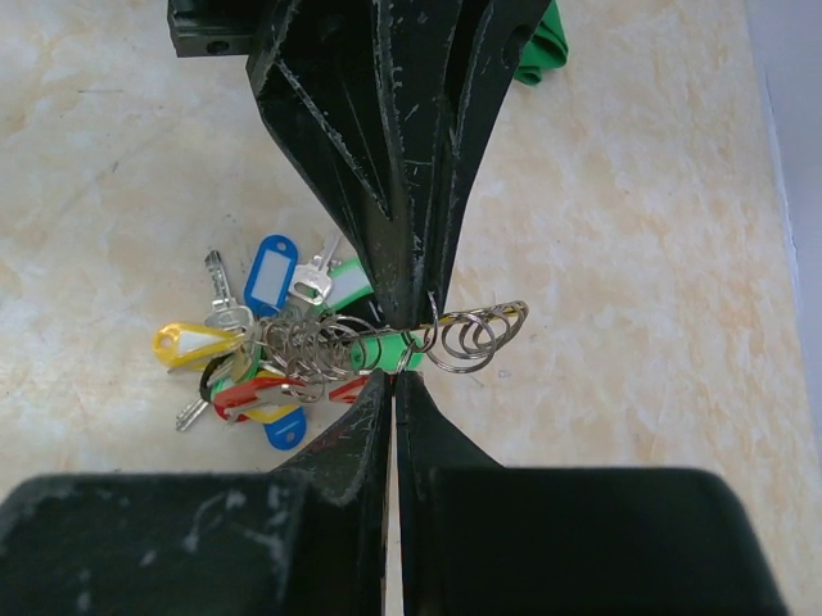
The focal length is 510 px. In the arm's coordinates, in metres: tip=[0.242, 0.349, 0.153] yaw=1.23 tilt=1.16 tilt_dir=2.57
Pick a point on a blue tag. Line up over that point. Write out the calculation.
Blue tag: pixel (275, 262)
Spot straight below the gripper: (282, 400)
Offset right in the picture ≈ -0.008 m
Offset up in the picture ≈ 0.076 m
Picture right, in the arm's axes = (cos(yaw), sin(yaw)) = (cos(1.23), sin(1.23)) = (0.334, 0.942)
Picture up, in the arm's axes = (-sin(yaw), cos(yaw)) = (-0.942, 0.334)
Move = offset right * picture right + offset up * picture up = -0.008 * (0.334, 0.942) + 0.076 * (-0.942, 0.334) = (-0.074, 0.018) m
Target = tip + move = (0.242, 0.349) + (-0.074, 0.018) = (0.168, 0.367) m
Length of the move = sqrt((-0.074)^2 + 0.018^2) = 0.076 m
Lined up already (within 0.02 m)? 0.076 >= 0.02, so no
